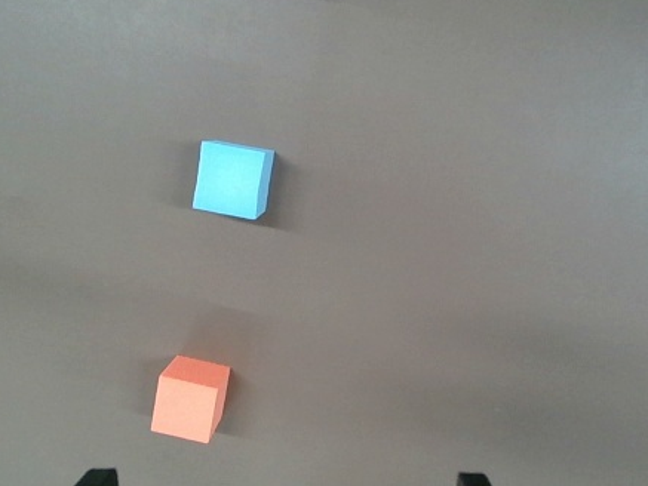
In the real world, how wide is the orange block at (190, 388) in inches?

2.6

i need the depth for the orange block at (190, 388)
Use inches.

22.3

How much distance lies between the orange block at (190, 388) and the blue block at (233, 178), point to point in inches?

8.3

